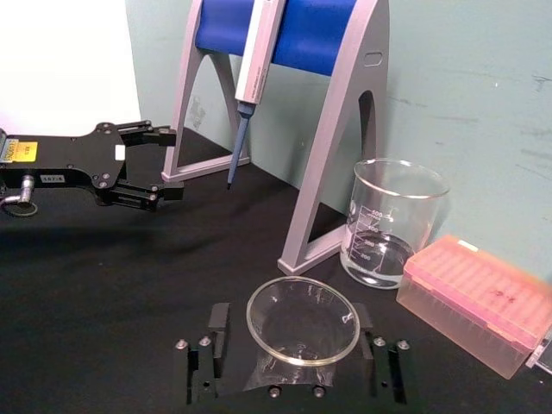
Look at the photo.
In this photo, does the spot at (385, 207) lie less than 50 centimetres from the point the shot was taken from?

yes

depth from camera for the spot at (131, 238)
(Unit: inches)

roughly 16.2 inches

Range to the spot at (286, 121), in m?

roughly 0.545 metres

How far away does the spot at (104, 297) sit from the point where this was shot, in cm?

roughly 32.6 centimetres

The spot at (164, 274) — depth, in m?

roughly 0.361 metres

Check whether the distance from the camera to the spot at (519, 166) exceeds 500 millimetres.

no

